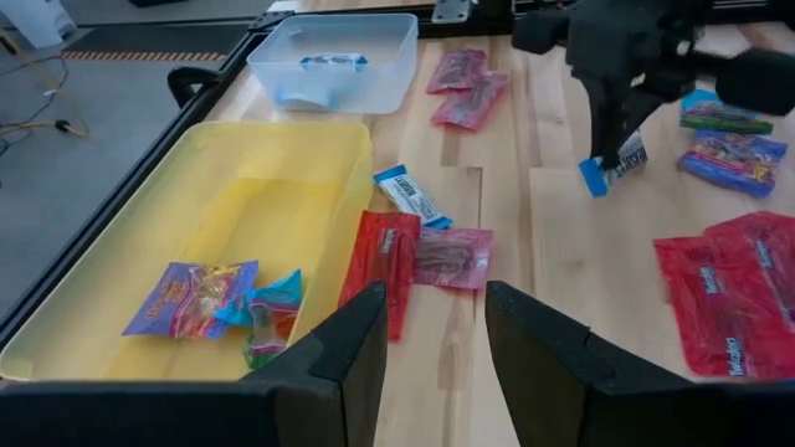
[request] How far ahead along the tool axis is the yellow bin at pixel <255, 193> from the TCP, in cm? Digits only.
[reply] 30.1
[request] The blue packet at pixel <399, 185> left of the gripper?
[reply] yep
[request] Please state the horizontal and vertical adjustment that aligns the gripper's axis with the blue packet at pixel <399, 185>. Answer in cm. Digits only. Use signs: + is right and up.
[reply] [-1.3, -3.7]
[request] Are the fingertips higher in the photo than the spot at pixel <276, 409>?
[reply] yep
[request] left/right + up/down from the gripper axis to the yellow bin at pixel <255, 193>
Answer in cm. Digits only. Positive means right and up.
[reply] [-16.0, -5.2]
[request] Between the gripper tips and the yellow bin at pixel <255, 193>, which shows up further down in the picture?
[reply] the gripper tips
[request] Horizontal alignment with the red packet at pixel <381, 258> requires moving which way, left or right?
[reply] left
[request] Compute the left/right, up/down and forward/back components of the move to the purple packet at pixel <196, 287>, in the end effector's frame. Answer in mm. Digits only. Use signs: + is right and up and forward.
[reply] [-177, -101, 192]
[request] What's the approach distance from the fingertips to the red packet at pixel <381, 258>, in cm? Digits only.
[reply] 19.9
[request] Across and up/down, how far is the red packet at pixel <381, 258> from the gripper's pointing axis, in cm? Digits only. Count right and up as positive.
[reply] [-2.6, -7.9]
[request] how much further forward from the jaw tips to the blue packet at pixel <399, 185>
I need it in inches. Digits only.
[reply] 10.7
